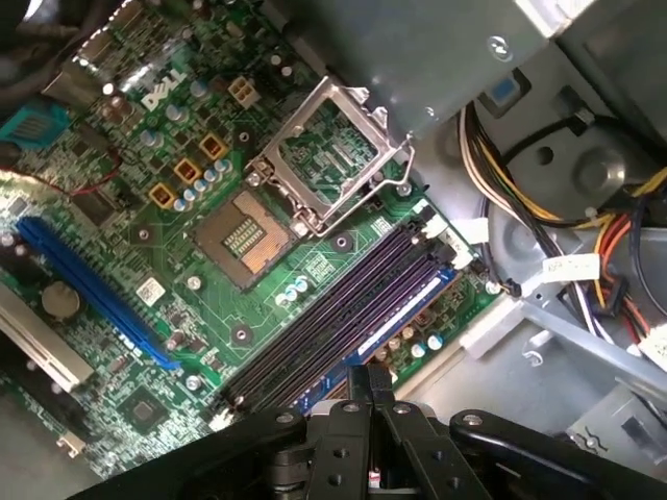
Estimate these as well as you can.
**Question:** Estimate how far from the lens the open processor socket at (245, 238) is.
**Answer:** Roughly 8.7 inches

